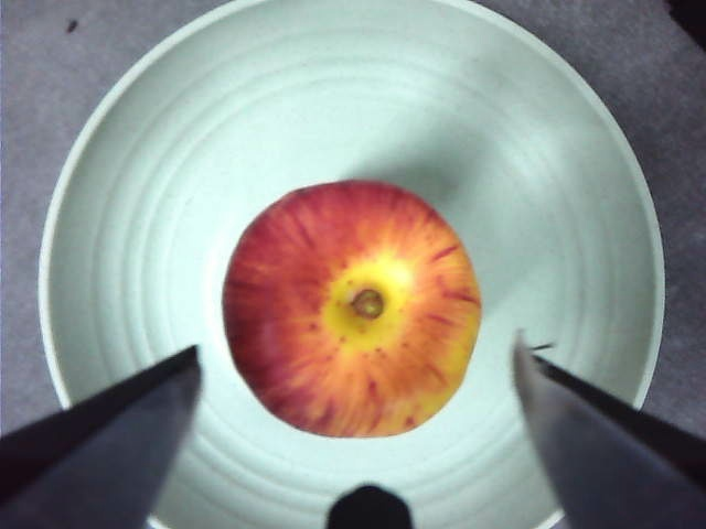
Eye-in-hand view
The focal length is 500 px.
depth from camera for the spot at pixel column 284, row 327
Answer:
11.4 centimeters.
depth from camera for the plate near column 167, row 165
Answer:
16.5 centimeters.
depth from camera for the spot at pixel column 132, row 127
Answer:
15.5 centimeters.
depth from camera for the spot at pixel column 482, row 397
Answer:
18.3 centimeters.
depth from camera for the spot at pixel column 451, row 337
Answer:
11.8 centimeters.
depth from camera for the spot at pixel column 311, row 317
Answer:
11.4 centimeters.
